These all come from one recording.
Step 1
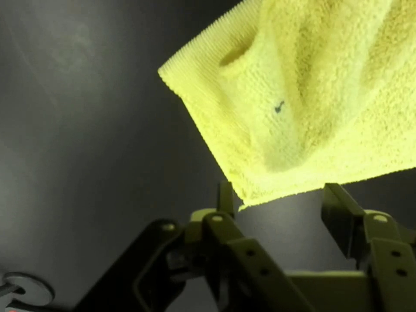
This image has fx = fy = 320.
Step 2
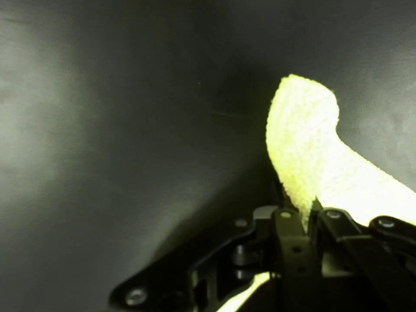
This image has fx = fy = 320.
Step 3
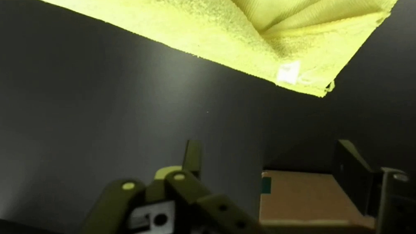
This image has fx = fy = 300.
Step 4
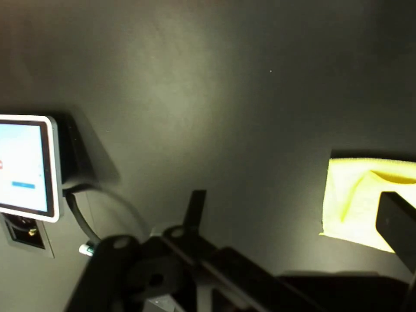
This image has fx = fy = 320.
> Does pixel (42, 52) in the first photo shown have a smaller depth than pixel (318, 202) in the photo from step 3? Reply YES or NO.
YES
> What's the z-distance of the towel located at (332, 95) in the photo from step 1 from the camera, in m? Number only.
0.16
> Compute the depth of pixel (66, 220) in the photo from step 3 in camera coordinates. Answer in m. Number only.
0.81
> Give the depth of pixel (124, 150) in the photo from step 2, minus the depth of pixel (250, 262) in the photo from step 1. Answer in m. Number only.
0.10
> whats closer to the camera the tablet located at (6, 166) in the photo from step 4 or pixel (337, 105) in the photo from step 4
pixel (337, 105) in the photo from step 4
